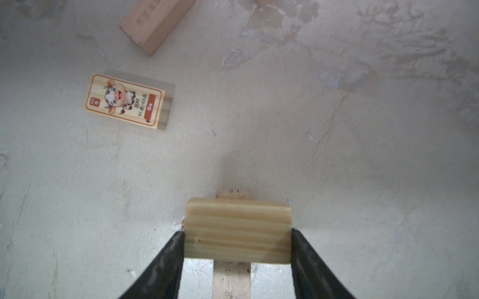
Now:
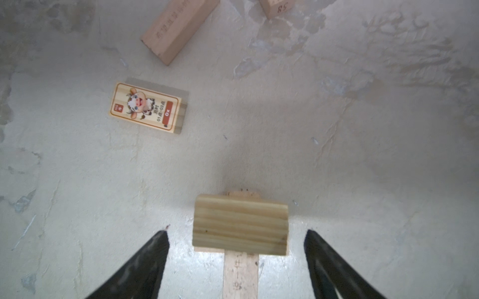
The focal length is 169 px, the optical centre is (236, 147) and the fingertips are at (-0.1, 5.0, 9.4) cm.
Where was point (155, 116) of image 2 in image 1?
[137, 110]
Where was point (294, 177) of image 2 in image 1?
[288, 174]
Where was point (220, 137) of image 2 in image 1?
[208, 133]
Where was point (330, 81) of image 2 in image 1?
[324, 73]
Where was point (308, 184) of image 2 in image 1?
[303, 181]
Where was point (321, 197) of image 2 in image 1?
[317, 196]
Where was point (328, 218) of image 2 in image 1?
[324, 217]
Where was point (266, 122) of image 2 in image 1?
[258, 116]
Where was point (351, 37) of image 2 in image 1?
[345, 26]
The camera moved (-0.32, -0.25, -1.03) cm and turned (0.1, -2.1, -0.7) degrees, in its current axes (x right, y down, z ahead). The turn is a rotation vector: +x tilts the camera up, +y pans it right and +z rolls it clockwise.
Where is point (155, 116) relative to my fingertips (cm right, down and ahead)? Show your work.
In image 1: (137, 110)
Lens distortion: small
With the camera's turn undone = (137, 110) rotated by (-0.1, 2.1, 0.7) degrees = (146, 110)
Disparity in x = 146 - 155 = -9 px, too small to triangulate
Depth by eye ≈ 14.1 cm
Right of the camera ≈ -6.8 cm
Down from the camera ≈ -2.4 cm
From the fingertips = (right, down, depth) - fingertips = (-6.8, -2.4, 14.1) - (-0.1, 5.0, 9.4) = (-6.7, -7.4, 4.7) cm
If I closed now, would that point be between the fingertips? no
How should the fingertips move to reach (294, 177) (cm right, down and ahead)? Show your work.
In image 1: (288, 174)
Lens distortion: small
With the camera's turn undone = (288, 174) rotated by (-0.1, 2.1, 0.7) degrees = (295, 175)
Disparity in y = 175 - 177 = -2 px, too small to triangulate
Depth by eye ≈ 14.7 cm
Right of the camera = (x - centre x) * depth / focal length = (294 - 236) * 14.7 / 169 = 5.0 cm
Down from the camera = (y - centre y) * depth / focal length = (177 - 147) * 14.7 / 169 = 2.6 cm
From the fingertips = (right, down, depth) - fingertips = (5.0, 2.6, 14.7) - (-0.1, 5.0, 9.4) = (5.1, -2.4, 5.3) cm
If I closed now, would that point be between the fingertips? no
